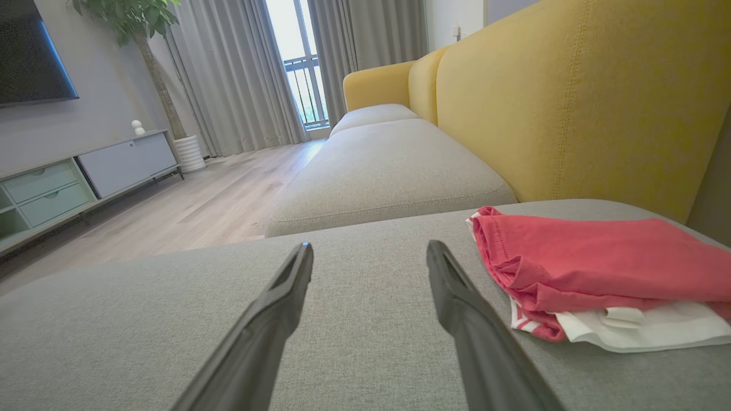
Guess how far the leafy tree at (x=132, y=17) is from the lens. Write numbers in words.

Two hundred thirty-nine centimetres.

Guess how far the low cabinet at (x=85, y=176) is from the lens. Write numbers in words.

One hundred eighty-three centimetres.

Guess how far the spot at (x=88, y=96) is from the lens. Write numbers in words.

Two hundred twenty-one centimetres.

